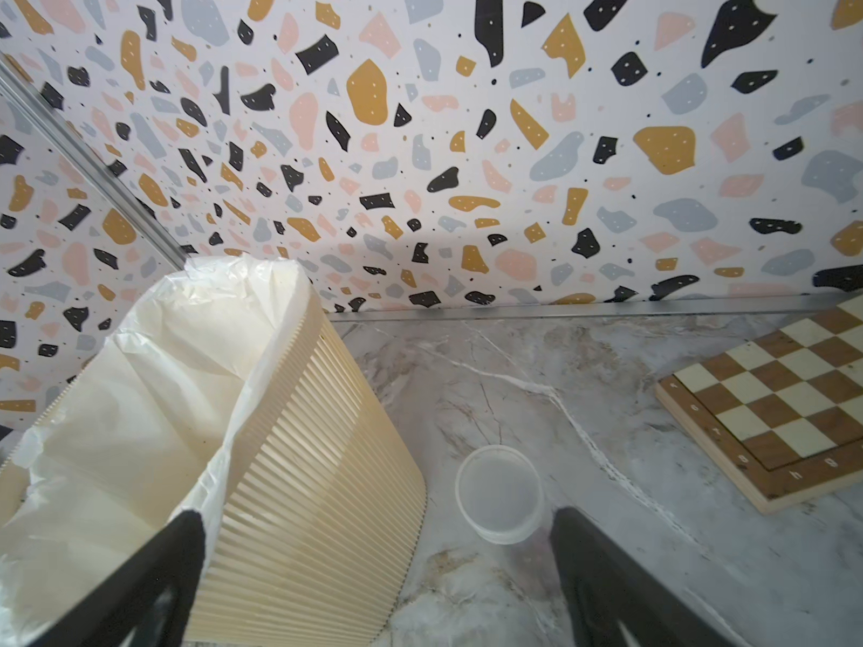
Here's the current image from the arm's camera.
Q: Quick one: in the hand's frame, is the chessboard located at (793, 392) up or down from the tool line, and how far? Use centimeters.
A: Move 10.8 cm down.
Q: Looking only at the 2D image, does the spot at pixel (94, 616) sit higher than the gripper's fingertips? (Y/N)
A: N.
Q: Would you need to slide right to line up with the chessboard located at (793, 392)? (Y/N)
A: Y
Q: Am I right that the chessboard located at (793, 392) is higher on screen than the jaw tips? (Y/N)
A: Y.
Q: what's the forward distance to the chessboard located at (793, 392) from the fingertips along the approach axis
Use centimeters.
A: About 20.1 cm, forward only.
